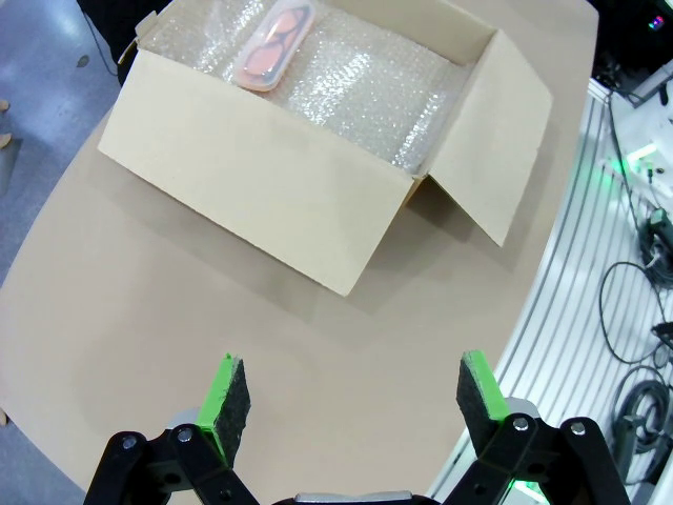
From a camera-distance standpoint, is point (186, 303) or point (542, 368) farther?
point (542, 368)

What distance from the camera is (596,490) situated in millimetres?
65

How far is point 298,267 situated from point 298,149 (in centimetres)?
11.0

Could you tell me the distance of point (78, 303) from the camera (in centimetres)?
38.1

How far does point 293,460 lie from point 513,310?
30.4 centimetres

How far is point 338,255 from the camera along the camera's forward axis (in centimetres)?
35.1

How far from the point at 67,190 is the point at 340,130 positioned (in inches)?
14.27

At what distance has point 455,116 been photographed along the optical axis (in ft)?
1.130

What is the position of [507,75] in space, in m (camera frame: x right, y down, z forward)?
(0.198, -0.212, 0.375)

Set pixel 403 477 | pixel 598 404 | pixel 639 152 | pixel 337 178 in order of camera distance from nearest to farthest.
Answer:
pixel 337 178
pixel 403 477
pixel 598 404
pixel 639 152

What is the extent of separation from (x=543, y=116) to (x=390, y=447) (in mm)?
435

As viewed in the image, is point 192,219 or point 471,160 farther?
point 192,219

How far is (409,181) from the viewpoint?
33.1 centimetres

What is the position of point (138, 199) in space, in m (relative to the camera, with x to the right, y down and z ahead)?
(-0.238, -0.071, 0.413)

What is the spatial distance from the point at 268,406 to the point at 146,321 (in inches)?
6.49

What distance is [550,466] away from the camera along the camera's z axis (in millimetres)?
88

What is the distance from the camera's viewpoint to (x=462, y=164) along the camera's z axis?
1.116ft

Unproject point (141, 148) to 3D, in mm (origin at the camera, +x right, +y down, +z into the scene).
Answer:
(-210, -118, 363)

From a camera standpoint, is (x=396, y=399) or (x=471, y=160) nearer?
(x=471, y=160)

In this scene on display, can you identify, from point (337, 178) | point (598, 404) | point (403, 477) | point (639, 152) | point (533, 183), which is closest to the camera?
point (337, 178)

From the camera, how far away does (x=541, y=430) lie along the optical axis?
0.310 feet

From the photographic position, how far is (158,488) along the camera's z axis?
0.295ft

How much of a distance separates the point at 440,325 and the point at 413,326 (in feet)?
0.101
